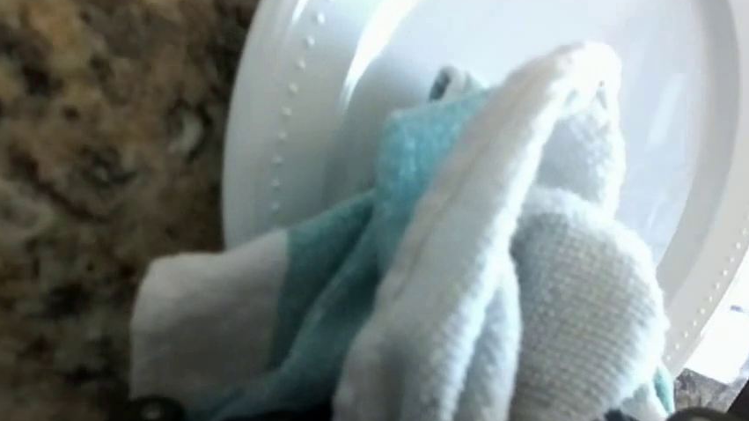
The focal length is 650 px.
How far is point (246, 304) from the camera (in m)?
0.125
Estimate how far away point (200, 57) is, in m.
0.130
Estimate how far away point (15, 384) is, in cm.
13.2
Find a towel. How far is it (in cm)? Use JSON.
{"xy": [447, 308], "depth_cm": 10.0}
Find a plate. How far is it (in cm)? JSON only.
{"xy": [349, 47], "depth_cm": 13.8}
